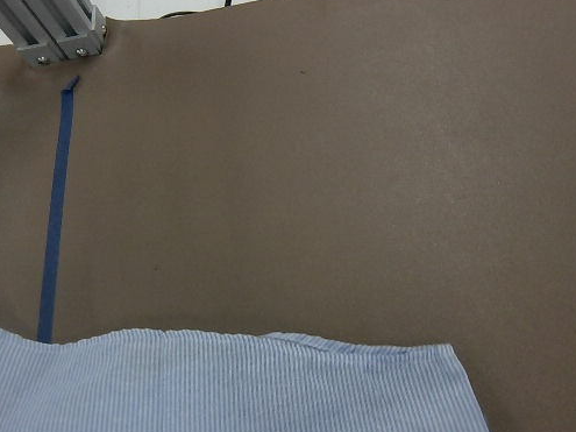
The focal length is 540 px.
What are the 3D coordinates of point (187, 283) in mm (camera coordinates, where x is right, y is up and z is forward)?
(-64, -43, 342)

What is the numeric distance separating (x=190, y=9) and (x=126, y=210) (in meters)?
0.306

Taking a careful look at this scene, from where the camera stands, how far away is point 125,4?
59.9 centimetres

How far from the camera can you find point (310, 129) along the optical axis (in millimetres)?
373

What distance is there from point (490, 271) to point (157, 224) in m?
0.212

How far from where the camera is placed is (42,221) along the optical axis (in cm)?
37.6

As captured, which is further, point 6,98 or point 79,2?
point 6,98

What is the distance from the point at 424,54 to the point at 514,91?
0.067 m

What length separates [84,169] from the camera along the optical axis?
38.9 centimetres

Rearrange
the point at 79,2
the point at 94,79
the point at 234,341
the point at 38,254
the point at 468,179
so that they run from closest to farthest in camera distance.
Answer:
the point at 234,341 < the point at 468,179 < the point at 38,254 < the point at 79,2 < the point at 94,79

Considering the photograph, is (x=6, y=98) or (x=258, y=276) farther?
(x=6, y=98)

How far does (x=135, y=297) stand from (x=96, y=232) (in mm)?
58

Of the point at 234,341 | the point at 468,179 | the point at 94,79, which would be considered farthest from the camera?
the point at 94,79

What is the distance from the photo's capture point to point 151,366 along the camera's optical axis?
0.319 meters

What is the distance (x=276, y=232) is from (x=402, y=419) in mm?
131

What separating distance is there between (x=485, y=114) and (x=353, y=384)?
19.5 cm

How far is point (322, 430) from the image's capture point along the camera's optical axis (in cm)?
29.2

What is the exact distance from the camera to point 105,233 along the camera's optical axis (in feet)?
1.198

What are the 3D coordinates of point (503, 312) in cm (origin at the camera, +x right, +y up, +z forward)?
(12.0, -5.4, 30.5)

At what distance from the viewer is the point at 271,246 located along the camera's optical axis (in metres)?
0.343

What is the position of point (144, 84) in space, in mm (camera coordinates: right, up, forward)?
(-111, 102, 411)

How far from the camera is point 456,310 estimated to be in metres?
0.309
